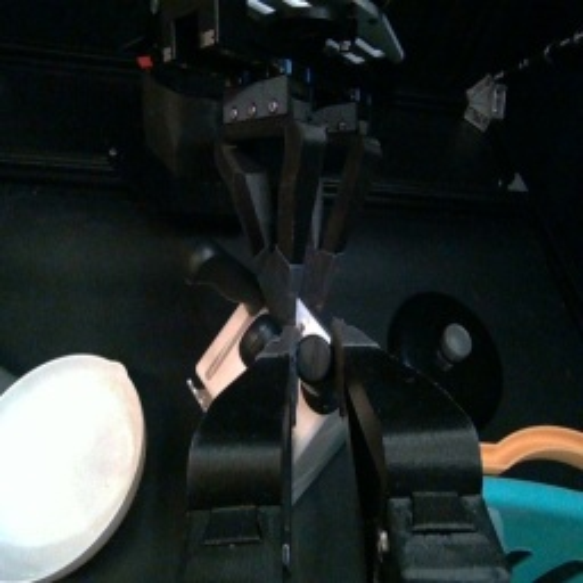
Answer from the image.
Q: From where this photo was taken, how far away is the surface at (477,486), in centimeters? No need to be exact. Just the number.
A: 7
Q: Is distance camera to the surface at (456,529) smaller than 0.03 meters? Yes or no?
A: No
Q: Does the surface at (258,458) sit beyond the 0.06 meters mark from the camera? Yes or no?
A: Yes
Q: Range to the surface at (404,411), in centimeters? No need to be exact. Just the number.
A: 8
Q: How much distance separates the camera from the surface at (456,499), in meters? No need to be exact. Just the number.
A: 0.07
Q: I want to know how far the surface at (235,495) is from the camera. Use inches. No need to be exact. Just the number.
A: 3
